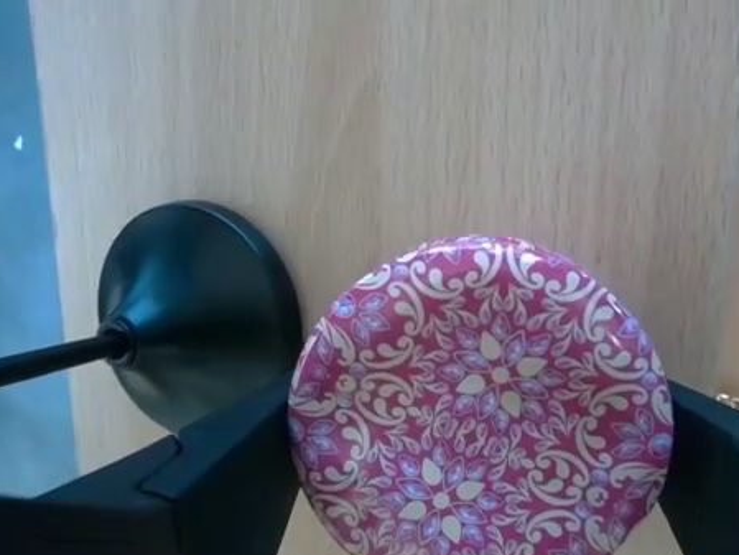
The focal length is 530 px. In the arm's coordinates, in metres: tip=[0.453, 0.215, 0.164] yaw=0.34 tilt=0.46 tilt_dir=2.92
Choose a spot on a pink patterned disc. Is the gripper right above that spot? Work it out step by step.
Pink patterned disc: at (478, 410)
Going straight down, the gripper lands at: (470, 394)
Error right in the image ~ 0.008 m
Error up in the image ~ 0.005 m, ignoring height (the point only appears below the landing spot because of the viewpoint)
Image right, in the arm's axes = (cos(yaw), sin(yaw)) = (cos(0.34), sin(0.34)) = (0.943, 0.333)
Image up, in the arm's axes = (-sin(yaw), cos(yaw)) = (-0.333, 0.943)
Move = error right * image right + error up * image up = 0.008 * (0.943, 0.333) + 0.005 * (-0.333, 0.943) = (0.006, 0.007) m
Goal = tip + move = (0.453, 0.215) + (0.006, 0.007) = (0.459, 0.222) m
Length of the move = sqrt(0.006**2 + 0.007**2) = 0.009 m
Lined up (within 0.02 m)? 0.009 < 0.02, so yes
